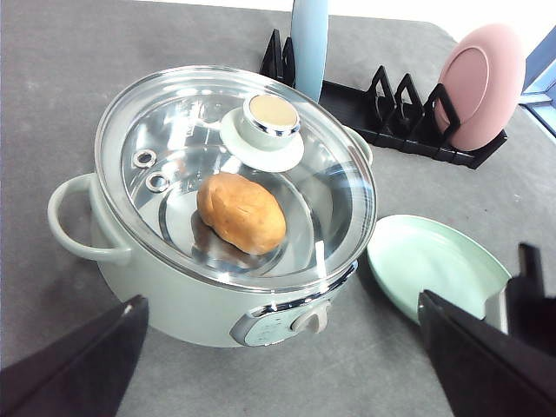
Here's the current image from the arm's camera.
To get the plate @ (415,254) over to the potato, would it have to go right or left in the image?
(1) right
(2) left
2

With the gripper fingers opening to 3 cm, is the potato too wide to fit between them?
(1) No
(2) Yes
2

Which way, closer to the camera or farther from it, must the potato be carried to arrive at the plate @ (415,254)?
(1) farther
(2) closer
1

